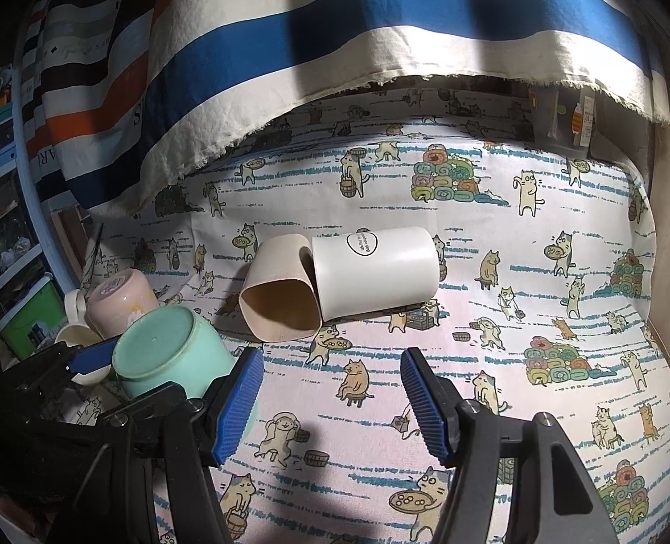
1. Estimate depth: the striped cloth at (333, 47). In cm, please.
18.3 cm
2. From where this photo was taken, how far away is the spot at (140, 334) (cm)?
14.9 cm
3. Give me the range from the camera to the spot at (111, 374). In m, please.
0.224 m
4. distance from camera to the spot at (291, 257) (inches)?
9.9 in
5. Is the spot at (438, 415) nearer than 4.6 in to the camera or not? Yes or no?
yes
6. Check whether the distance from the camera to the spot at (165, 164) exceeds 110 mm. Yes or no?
yes
